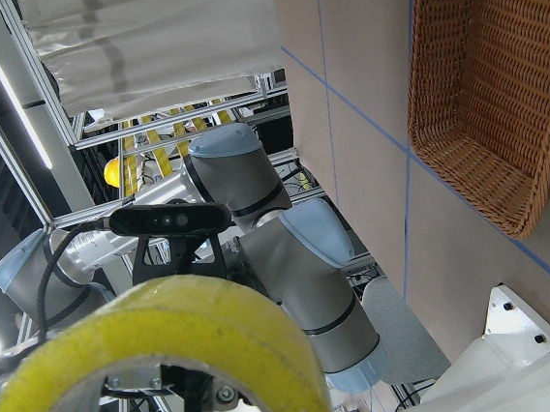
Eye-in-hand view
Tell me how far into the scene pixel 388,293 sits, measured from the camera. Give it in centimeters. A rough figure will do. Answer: 131 centimeters
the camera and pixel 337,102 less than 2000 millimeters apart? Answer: yes
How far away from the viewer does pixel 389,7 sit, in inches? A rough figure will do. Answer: 29 inches
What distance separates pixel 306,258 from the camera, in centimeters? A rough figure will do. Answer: 41 centimeters
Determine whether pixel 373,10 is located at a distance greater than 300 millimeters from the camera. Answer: yes
